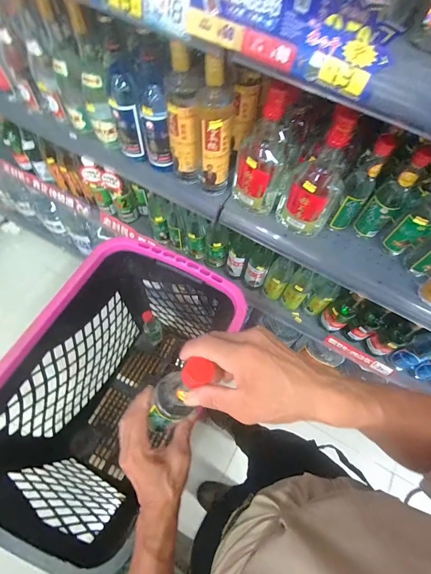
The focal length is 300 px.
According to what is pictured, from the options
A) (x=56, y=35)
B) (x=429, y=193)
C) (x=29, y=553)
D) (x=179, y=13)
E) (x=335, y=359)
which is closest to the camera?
(x=179, y=13)

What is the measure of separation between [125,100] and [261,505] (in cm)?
71.0

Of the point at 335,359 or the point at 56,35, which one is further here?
the point at 335,359

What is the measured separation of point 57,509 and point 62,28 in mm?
914

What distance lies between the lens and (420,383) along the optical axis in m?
0.804

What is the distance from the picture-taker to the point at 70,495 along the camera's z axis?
0.656m

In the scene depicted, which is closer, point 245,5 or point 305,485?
point 245,5

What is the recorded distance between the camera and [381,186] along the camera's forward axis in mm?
537

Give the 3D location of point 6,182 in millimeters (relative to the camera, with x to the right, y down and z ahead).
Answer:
(-828, -415, 1222)

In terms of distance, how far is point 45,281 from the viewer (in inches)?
62.93

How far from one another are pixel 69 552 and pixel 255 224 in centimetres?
68.2

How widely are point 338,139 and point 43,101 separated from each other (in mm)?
670

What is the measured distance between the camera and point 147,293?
884mm

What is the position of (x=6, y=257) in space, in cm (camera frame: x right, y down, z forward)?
(-101.7, -14.0, 150.1)

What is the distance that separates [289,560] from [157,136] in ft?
2.249

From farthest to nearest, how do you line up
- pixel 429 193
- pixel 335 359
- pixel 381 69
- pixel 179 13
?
pixel 335 359 → pixel 429 193 → pixel 179 13 → pixel 381 69

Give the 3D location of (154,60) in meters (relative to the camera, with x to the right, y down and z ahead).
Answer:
(-0.104, -0.392, 0.526)

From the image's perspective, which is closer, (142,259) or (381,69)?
(381,69)

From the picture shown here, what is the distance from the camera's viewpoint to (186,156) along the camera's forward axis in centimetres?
61.7

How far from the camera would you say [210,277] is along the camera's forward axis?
67.5 centimetres

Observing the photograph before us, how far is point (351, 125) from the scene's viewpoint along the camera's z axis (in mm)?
430

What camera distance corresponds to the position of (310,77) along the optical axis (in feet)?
1.158

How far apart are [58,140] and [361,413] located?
0.925 meters
